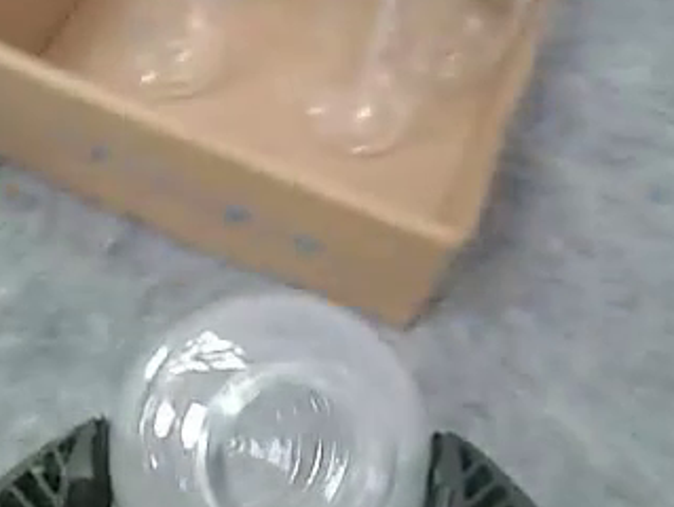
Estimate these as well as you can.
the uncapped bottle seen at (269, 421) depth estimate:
129 millimetres
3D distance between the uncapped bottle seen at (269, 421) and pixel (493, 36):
266 millimetres
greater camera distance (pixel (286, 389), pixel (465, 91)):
pixel (465, 91)
